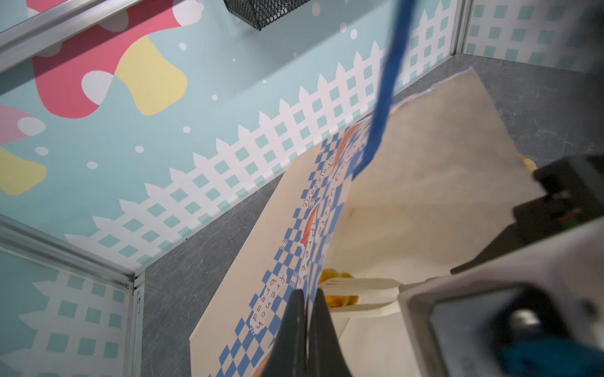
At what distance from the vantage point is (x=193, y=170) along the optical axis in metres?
0.505

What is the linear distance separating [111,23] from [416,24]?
2.330 ft

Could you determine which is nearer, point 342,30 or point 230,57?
point 230,57

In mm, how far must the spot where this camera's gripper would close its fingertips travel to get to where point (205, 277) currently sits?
447

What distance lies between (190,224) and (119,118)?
0.288 meters

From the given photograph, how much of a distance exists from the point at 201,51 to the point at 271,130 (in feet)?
0.706

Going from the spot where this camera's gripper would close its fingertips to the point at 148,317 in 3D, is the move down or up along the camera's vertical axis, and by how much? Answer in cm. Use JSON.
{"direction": "down", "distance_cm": 21.6}

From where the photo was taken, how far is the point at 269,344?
11.8 centimetres

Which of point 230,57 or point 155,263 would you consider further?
point 155,263

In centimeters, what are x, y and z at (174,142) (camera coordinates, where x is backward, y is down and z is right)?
(-45.5, -8.0, -28.6)

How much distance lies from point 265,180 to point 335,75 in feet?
1.093

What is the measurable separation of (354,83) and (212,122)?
1.305 feet

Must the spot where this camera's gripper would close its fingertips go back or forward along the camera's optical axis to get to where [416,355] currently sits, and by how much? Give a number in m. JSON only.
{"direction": "back", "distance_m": 0.027}

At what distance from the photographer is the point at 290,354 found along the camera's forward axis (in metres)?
0.062

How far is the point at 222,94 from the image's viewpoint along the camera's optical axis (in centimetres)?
45.4

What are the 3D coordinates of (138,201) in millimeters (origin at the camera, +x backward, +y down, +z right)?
(-479, 41, -383)

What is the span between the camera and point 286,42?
46.4 centimetres

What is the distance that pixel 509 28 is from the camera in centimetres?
59.3

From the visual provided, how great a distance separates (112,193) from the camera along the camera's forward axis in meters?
0.445

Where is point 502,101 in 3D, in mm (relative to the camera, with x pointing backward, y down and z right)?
(-511, -185, 477)

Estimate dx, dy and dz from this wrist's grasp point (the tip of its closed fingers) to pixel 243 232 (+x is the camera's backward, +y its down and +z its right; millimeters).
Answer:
(-408, 62, -149)

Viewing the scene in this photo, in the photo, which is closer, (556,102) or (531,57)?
(556,102)

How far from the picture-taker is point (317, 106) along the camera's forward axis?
585 millimetres

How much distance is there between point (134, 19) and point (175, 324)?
0.513 metres

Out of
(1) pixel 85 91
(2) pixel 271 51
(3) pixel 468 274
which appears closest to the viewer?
(3) pixel 468 274

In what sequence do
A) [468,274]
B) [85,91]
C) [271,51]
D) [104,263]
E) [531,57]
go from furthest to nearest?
[531,57] > [104,263] > [271,51] > [85,91] > [468,274]

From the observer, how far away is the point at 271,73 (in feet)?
1.577
